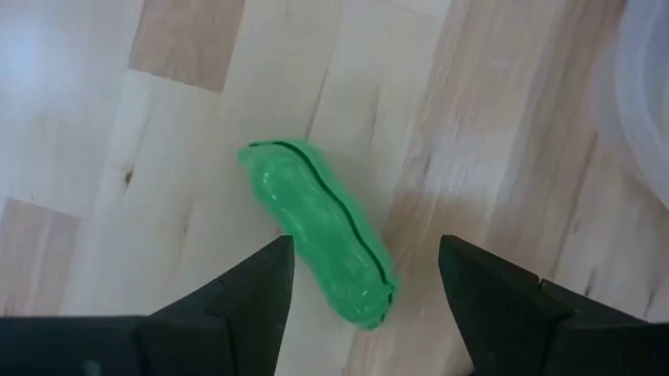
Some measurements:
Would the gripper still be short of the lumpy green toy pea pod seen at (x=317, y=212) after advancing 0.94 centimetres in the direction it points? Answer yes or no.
yes
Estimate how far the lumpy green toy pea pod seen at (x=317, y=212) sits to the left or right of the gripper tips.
left by 1.8 centimetres
